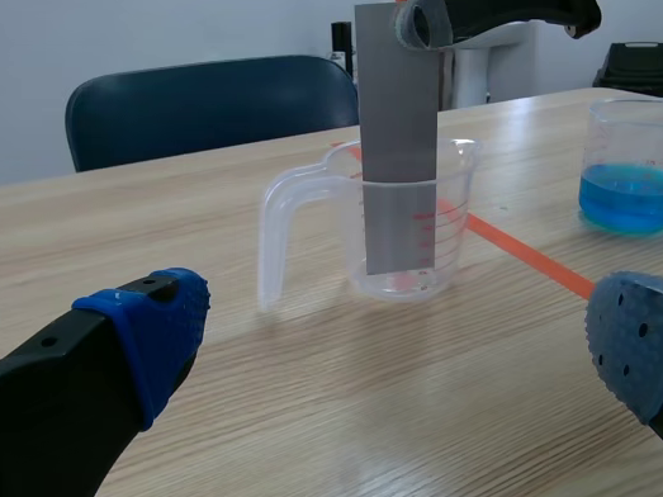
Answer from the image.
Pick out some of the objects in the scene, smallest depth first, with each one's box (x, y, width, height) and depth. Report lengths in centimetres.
clear plastic measuring cup: [259, 139, 220, 170]; 28.8 cm
orange tape strip: [349, 146, 246, 154]; 35.1 cm
dark blue chair: [66, 56, 293, 115]; 63.2 cm

